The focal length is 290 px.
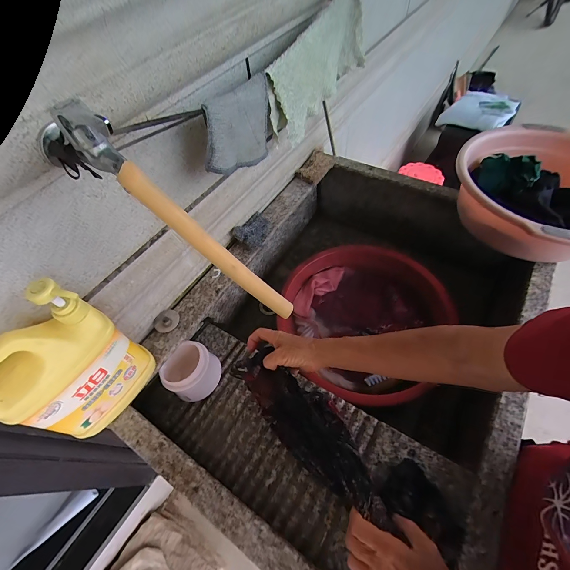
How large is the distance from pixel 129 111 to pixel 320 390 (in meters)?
0.501

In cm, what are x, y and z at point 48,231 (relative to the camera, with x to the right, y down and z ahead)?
(-27.7, -6.3, 33.8)

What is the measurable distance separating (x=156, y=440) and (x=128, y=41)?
0.515 m

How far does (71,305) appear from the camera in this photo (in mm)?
334

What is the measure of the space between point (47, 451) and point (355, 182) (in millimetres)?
854

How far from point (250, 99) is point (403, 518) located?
59.3 centimetres

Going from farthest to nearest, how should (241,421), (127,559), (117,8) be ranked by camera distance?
(127,559) → (241,421) → (117,8)

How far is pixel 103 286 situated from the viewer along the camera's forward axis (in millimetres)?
425

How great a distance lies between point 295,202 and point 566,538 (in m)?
0.655

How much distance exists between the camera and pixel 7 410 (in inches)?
12.18

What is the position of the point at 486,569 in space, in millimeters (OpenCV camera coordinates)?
(236, 333, 337)

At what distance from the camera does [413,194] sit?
0.710 meters

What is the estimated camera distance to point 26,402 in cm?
32.1

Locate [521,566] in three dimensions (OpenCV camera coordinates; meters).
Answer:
(0.241, 0.287, 0.293)

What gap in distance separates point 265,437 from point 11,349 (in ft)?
1.233

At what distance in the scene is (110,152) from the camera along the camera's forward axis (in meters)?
0.255

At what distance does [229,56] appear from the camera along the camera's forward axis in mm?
419

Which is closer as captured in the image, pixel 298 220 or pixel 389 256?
pixel 389 256

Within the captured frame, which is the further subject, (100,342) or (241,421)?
(241,421)

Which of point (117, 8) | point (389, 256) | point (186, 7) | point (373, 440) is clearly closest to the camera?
point (117, 8)

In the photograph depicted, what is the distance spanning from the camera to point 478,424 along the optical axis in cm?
66.5

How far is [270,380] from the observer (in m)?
0.437
